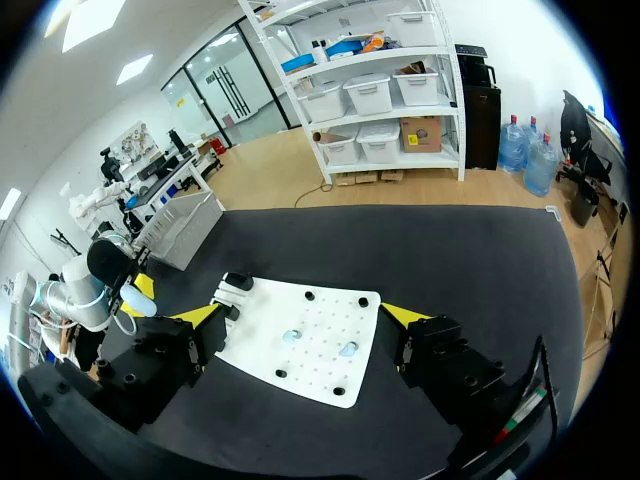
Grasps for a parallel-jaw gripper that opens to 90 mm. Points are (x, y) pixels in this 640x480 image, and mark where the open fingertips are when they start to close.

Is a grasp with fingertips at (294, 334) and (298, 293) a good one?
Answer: No

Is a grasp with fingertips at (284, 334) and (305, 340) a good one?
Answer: Yes

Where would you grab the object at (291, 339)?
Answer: [[275, 342], [316, 332]]

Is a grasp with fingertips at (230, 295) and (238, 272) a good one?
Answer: Yes

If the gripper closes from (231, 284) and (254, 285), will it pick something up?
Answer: No

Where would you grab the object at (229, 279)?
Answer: [[225, 284], [263, 279]]

